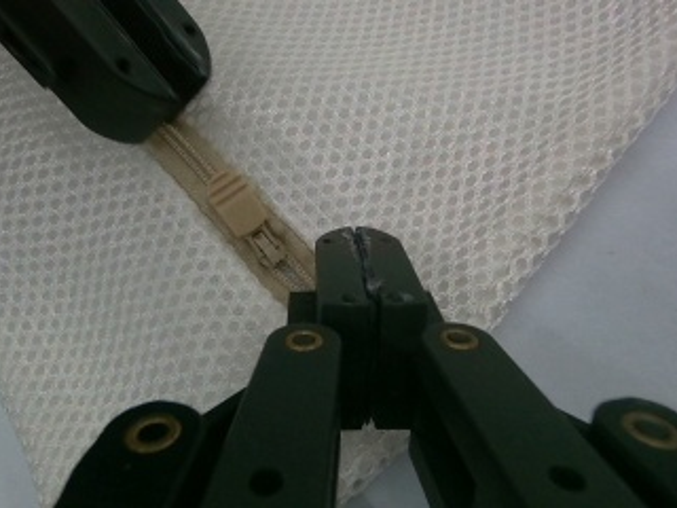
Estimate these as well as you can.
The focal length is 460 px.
Operator: Give a pixel on the beige zipper slider, and its distance along the optical axis in inches. If it isn't there, say "null".
Robot: [235, 202], 4.2 in
Operator: Tell me which of pixel [24, 128] and pixel [70, 420] is more distant from the lens.
Robot: Pixel [24, 128].
Operator: Need to know if pixel [415, 424] is further from the camera than pixel [295, 24].
Robot: No.
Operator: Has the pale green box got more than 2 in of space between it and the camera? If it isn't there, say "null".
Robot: null
